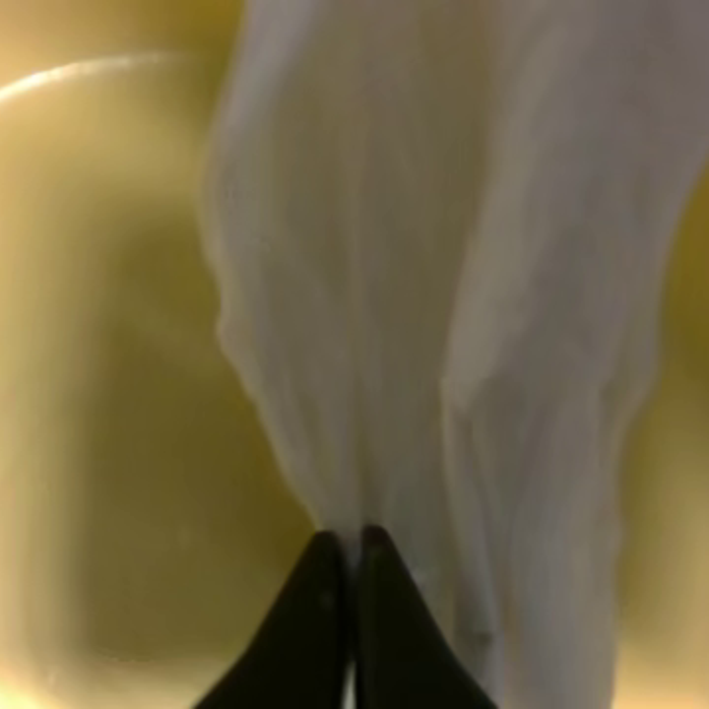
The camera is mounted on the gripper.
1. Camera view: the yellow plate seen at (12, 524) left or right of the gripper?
Left!
